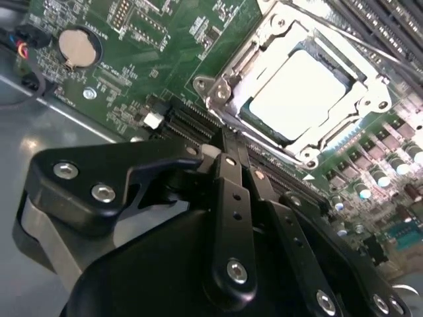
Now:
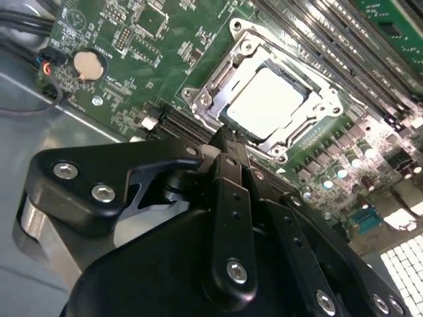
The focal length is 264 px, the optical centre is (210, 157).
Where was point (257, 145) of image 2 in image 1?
[283, 148]
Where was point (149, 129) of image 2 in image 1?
[153, 127]
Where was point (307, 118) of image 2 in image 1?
[347, 115]
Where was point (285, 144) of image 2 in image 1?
[318, 147]
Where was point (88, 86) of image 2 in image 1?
[79, 75]
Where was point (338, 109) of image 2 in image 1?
[385, 103]
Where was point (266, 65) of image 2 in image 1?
[301, 47]
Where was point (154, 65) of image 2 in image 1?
[159, 48]
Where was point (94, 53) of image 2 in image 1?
[84, 32]
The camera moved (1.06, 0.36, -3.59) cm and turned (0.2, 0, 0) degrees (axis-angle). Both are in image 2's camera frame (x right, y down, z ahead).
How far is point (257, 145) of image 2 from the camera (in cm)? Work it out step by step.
In image 1: (283, 148)
Lens distortion: small
Without the rotation = (283, 148) rotated by (-0.2, 0, 0) degrees = (283, 149)
Parallax in x = 283 - 257 = 26 px
Pixels from centre = 283 - 210 = 73 px
Depth = (focal length * move right - pixels from centre * move ahead) / parallax = (264 * 1.06 - 73 * (-3.59)) / 26 = (279.84 - (-262.07)) / 26 = 541.91 / 26 = 20.8 cm
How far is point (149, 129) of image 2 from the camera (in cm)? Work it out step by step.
In image 1: (153, 127)
Lens distortion: small
Without the rotation = (153, 127) rotated by (-0.2, 0, 0) degrees = (153, 128)
Parallax in x = 153 - 149 = 4 px, too small to triangulate
Estimated depth ≈ 18.9 cm
